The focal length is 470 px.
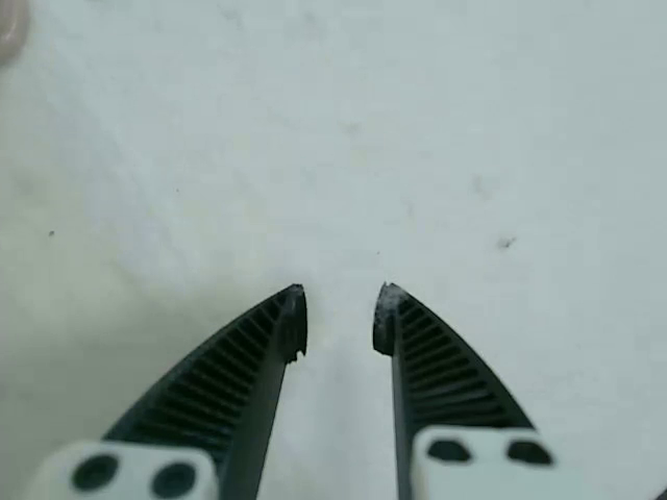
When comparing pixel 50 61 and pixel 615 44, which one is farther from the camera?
pixel 615 44

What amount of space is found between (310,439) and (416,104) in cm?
12.2

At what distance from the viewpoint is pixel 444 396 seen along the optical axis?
0.094m

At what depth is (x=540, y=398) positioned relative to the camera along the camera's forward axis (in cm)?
17.5

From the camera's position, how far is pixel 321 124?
16.3cm

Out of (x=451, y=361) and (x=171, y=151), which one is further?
(x=171, y=151)

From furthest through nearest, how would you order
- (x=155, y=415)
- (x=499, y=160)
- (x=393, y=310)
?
(x=499, y=160) > (x=393, y=310) > (x=155, y=415)

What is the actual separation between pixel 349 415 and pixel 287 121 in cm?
10.0

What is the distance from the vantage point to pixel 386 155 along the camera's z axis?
0.168 metres

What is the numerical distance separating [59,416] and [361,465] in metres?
0.092

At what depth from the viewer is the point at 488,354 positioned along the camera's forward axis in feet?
0.560

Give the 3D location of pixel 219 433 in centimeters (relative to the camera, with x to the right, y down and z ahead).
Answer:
(-2.2, 3.3, 8.4)

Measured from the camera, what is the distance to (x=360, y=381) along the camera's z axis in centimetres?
15.7

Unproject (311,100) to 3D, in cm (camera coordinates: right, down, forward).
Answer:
(-1.2, -5.2, 16.2)

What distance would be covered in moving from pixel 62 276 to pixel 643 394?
0.215m

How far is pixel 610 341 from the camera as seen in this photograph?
0.187 m

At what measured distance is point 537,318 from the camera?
17.8 centimetres

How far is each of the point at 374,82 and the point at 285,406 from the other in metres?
0.116

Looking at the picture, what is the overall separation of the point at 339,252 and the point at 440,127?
61 mm

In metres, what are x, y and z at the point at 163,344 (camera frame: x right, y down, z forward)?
(-0.055, 0.028, 0.142)

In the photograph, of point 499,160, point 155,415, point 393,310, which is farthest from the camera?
point 499,160

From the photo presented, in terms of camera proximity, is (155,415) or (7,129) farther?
(7,129)

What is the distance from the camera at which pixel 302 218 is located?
6.20 inches
